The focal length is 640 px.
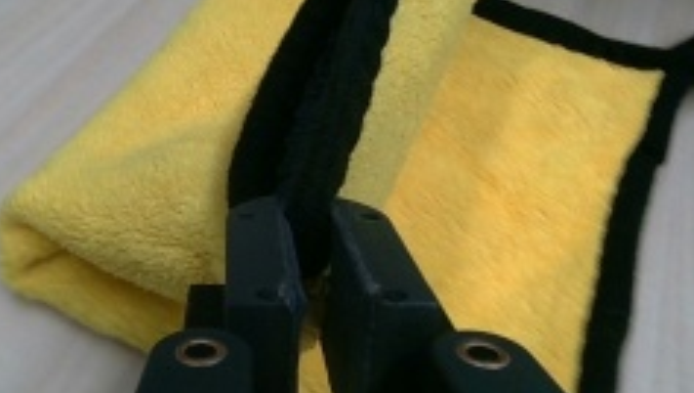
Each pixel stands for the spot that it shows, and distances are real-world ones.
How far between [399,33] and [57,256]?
107 mm

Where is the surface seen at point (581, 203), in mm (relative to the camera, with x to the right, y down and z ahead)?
(72, 2, 214)

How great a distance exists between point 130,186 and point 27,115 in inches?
2.73

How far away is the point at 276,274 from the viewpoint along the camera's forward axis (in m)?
0.081

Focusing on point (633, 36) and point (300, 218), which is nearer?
point (300, 218)

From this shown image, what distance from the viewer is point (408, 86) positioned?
0.451 feet

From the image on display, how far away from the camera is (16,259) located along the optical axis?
0.528 ft

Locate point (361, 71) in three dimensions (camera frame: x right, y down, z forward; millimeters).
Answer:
(2, -23, 118)

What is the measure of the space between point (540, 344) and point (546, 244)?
0.034m

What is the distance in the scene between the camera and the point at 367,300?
0.077 meters

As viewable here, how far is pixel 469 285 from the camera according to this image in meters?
0.185

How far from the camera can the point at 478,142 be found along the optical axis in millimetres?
219

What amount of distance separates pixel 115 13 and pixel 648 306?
0.673 ft

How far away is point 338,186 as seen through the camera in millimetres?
111

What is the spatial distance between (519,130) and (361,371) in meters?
0.166

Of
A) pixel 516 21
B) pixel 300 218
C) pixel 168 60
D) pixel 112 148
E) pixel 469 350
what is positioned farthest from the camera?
pixel 516 21

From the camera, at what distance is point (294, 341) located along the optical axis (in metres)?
0.077

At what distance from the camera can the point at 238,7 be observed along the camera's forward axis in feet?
0.736

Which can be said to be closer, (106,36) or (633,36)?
(106,36)

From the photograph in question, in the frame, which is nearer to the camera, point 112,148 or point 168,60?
point 112,148

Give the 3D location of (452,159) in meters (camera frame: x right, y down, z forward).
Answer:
(0.033, -0.012, 0.212)

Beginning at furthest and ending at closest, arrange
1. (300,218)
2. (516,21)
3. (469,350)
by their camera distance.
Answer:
(516,21)
(300,218)
(469,350)

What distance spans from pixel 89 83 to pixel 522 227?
15.0 cm
